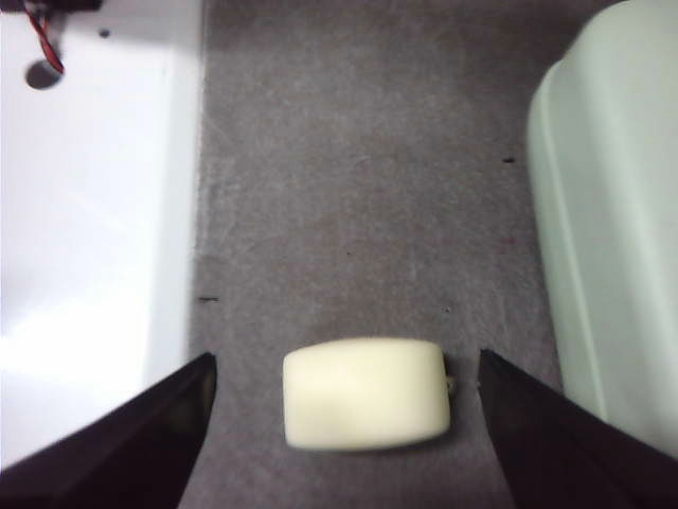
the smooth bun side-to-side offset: 0.2 inches to the right
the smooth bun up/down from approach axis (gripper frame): 1.2 inches down
